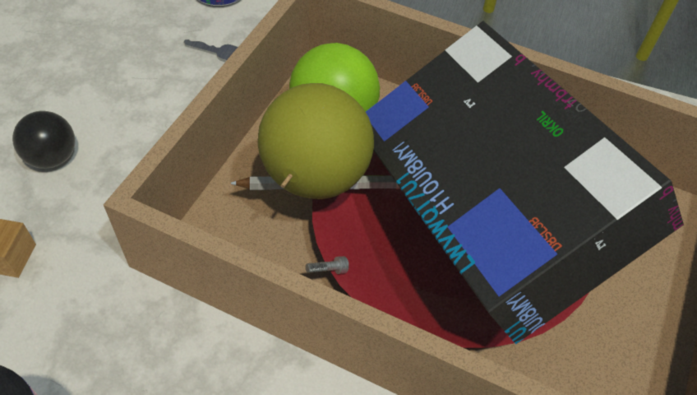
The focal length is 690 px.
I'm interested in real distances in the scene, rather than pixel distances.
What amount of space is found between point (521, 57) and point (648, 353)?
8.35 inches

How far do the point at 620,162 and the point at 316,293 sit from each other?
178 millimetres

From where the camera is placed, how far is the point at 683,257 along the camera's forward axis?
501 millimetres

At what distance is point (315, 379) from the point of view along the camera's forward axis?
438mm

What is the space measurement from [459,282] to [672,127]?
19.3 cm

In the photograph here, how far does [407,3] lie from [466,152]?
4.503ft

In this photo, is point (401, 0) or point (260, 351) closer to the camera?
point (260, 351)

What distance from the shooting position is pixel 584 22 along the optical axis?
1.698 meters

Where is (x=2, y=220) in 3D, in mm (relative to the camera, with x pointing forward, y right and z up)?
(463, -232, -16)

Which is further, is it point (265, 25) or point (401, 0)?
point (401, 0)

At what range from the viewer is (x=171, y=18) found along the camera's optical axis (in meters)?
0.630

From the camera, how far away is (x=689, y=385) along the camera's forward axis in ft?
1.445

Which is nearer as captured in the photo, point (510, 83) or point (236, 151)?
point (510, 83)

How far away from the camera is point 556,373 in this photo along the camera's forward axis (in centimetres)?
44.5

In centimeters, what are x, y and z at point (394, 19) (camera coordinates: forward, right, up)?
(53.9, 3.6, 13.9)

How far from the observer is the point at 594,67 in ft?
5.265

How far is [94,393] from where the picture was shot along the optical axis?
426mm
